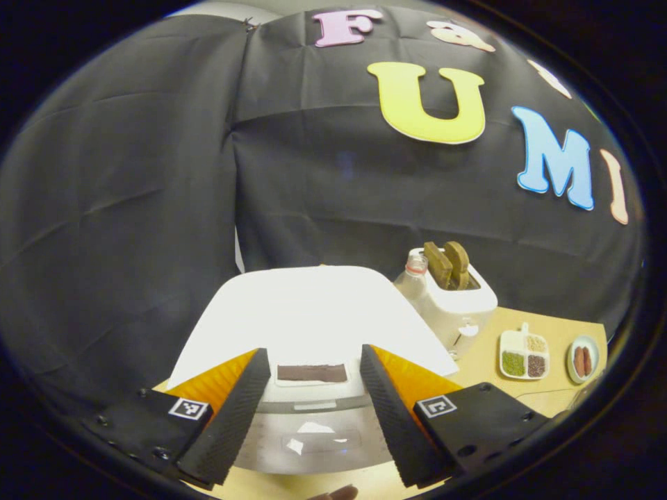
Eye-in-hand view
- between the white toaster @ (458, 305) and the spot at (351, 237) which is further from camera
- The spot at (351, 237).
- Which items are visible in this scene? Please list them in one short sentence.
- The scene shows a white toaster holding bread slices, a clear bottle, a divided dish, a small bowl with sausage-like items, a white appliance with a flat dark brown item on it, gripper fingers, and colourful letters on a black cloth.
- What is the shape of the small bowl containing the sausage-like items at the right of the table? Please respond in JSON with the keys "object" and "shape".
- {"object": "small bowl", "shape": "oval"}
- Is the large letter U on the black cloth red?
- No, the large letter U on the black cloth is yellow.
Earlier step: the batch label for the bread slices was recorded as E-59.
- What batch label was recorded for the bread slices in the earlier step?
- Batch label E-59.
